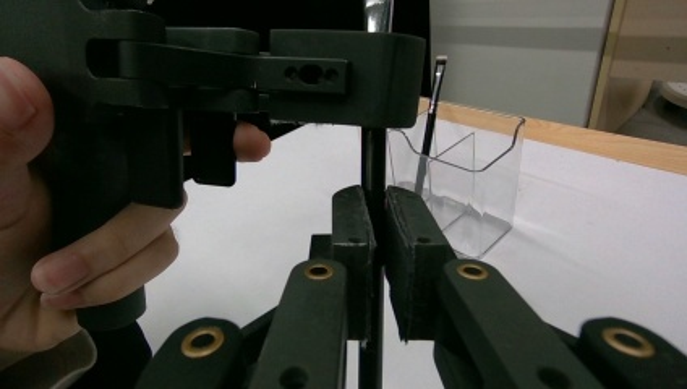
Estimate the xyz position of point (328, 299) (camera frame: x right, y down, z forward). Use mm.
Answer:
(-2, 17, 58)

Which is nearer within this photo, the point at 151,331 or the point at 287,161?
the point at 151,331

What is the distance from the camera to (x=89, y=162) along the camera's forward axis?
13.9 centimetres

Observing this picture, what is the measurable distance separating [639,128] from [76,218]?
1921 millimetres

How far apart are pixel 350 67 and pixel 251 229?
31.1cm

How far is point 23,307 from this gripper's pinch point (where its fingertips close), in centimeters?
15.3

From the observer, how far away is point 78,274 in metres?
0.137

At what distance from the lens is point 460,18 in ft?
4.702

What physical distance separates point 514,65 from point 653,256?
133.3 cm

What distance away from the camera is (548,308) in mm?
238

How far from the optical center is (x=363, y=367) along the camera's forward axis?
0.094 meters

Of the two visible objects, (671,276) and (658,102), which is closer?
(671,276)

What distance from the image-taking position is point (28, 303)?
0.148 m

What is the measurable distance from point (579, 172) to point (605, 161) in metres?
0.034

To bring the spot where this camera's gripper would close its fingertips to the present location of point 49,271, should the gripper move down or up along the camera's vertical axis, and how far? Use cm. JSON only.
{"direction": "down", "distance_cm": 2.3}

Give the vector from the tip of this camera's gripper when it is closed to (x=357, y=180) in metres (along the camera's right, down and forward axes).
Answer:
(0.008, -0.022, 0.307)

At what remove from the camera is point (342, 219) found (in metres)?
0.076

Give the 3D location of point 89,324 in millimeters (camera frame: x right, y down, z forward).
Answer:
(-112, 58, 155)

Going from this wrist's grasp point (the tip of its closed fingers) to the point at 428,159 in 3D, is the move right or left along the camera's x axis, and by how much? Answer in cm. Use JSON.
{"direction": "right", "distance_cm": 5.6}

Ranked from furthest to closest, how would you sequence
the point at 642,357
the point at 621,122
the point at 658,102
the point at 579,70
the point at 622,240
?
the point at 658,102
the point at 621,122
the point at 579,70
the point at 622,240
the point at 642,357

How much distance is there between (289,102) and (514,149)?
0.207 m

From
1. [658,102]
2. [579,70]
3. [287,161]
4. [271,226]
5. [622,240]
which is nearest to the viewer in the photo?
[622,240]

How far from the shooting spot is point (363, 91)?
89mm

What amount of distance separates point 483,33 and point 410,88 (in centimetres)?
155.7

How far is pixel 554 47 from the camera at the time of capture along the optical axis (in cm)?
125.6

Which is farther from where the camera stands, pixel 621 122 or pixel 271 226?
pixel 621 122

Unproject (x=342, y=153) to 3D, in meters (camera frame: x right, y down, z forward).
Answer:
(0.000, -0.056, 0.485)
